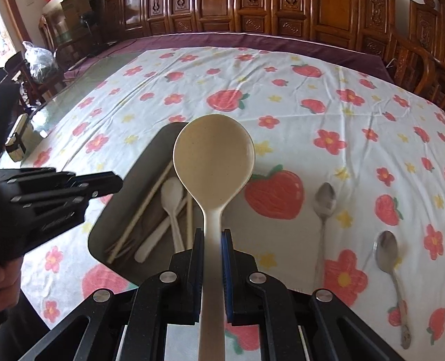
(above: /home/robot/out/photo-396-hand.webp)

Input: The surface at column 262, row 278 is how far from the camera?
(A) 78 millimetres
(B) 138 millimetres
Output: A
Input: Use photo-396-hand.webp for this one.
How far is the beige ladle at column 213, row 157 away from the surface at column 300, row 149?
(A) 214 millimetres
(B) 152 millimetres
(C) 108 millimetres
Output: A
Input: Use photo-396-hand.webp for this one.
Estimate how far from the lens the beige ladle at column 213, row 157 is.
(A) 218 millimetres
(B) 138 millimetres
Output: B
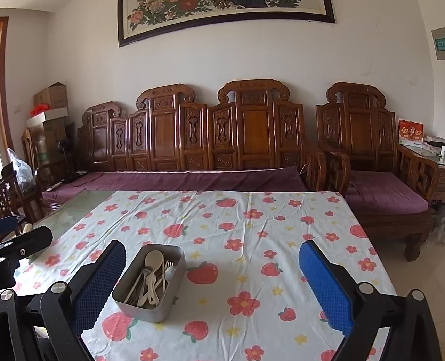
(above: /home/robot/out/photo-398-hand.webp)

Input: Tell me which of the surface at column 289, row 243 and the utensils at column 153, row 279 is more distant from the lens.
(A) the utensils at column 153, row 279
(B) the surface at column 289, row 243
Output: B
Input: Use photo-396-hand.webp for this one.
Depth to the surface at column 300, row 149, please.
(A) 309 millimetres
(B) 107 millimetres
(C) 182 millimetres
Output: A
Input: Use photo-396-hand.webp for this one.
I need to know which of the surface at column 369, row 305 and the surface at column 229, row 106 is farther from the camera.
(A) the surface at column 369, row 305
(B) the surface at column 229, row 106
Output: B
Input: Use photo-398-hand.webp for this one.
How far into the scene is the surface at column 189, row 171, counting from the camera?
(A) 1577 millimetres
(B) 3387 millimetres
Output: A
